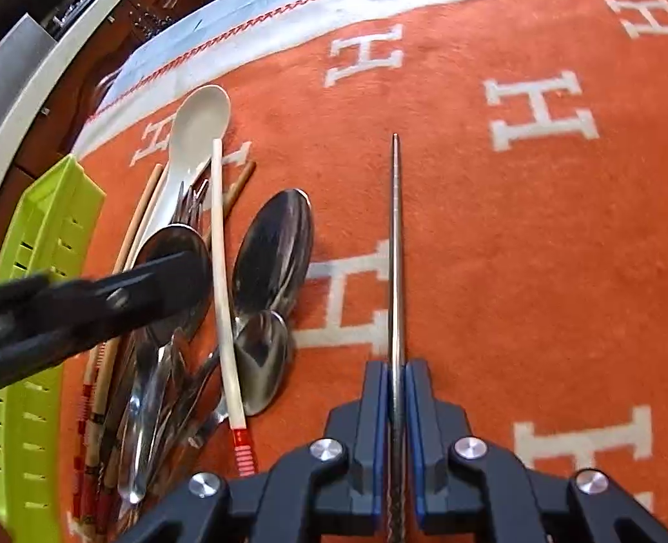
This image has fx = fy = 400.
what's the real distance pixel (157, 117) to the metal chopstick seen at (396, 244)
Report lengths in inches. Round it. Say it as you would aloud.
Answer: Ten inches
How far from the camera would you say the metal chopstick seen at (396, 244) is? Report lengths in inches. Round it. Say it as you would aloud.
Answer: Six inches
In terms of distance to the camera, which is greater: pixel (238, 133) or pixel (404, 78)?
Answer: Pixel (238, 133)
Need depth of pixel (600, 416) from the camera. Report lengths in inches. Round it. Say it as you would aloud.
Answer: Four inches
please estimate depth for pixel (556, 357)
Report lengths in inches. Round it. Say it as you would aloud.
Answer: Four inches
